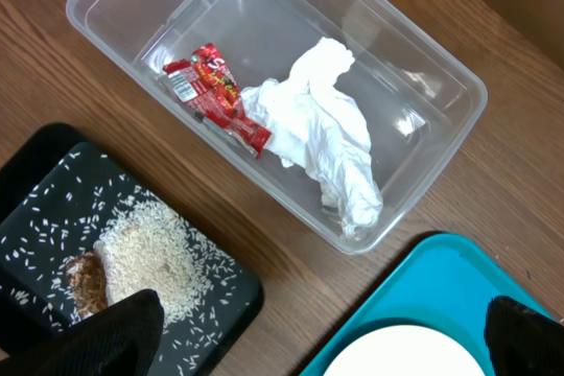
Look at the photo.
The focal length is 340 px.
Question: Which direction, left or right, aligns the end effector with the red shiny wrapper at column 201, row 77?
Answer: Left!

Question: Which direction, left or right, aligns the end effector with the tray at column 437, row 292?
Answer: Right!

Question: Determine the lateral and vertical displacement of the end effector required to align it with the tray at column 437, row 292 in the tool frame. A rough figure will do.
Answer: It's 12 centimeters to the right and 19 centimeters down in the gripper's frame.

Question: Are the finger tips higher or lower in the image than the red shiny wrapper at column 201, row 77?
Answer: In the image, the finger tips appear lower than the red shiny wrapper at column 201, row 77.

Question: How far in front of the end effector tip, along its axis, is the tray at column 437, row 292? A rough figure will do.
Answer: The tray at column 437, row 292: 21 centimeters.

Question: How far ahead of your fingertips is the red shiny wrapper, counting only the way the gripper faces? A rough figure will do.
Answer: 29 centimeters in the pointing direction.

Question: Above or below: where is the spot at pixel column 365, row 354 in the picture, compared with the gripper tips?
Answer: In the picture, the spot at pixel column 365, row 354 is below the gripper tips.

